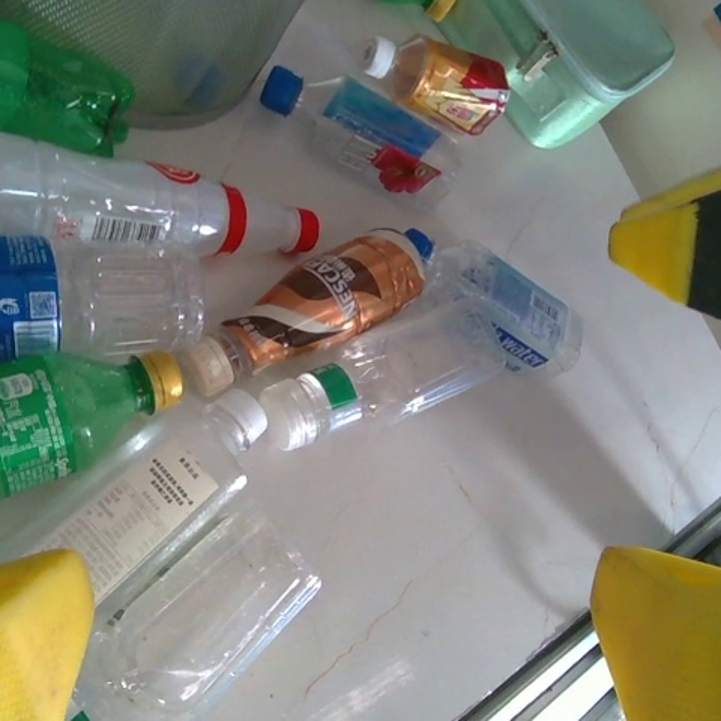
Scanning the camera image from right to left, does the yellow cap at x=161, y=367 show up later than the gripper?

yes

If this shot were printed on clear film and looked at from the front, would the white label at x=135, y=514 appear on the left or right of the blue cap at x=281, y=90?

left

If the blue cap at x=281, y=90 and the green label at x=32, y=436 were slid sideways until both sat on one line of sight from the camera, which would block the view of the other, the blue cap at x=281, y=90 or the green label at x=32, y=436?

the green label

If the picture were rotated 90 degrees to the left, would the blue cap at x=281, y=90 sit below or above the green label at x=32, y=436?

above

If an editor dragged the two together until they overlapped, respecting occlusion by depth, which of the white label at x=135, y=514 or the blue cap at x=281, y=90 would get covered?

the blue cap

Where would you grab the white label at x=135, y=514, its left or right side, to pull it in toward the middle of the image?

right

